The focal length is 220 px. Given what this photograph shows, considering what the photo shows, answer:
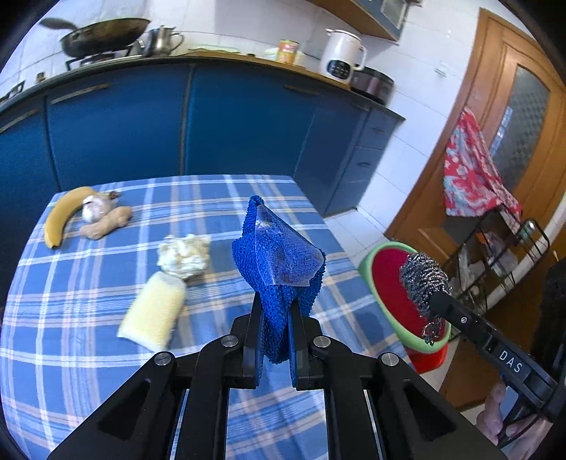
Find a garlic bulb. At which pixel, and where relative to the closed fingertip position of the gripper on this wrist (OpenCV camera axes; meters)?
[94,208], offset (-0.277, -0.085, 0.109)

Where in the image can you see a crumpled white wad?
[183, 253]

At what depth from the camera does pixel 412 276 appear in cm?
16.7

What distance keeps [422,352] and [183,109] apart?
0.73 meters

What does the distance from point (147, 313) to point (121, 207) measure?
18.3cm

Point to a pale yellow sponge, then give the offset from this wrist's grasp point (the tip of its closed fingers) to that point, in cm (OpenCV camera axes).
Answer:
(154, 314), offset (-11.9, 3.5, 4.7)

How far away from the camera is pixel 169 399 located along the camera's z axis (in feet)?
0.16

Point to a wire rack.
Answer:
(500,253)

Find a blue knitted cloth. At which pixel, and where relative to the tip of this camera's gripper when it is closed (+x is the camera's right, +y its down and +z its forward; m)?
(279, 258), offset (0.001, -0.026, -0.019)

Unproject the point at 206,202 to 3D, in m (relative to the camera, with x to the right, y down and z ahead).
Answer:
(-0.121, -0.066, 0.349)

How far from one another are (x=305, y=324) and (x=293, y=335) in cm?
1.1

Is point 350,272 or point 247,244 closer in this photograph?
point 247,244

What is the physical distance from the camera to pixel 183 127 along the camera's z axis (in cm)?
48.9

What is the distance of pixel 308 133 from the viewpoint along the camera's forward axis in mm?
776

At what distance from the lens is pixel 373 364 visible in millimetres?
67

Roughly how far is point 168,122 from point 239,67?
0.789 ft

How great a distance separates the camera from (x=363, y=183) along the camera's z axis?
136.6 centimetres

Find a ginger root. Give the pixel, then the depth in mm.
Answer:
(105,225), 241 mm

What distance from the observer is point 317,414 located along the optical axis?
16.2 cm

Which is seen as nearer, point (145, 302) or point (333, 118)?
point (145, 302)

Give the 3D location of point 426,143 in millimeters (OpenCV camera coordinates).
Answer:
(899, -597, 1003)

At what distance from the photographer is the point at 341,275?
306 millimetres

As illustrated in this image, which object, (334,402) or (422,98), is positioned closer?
(334,402)
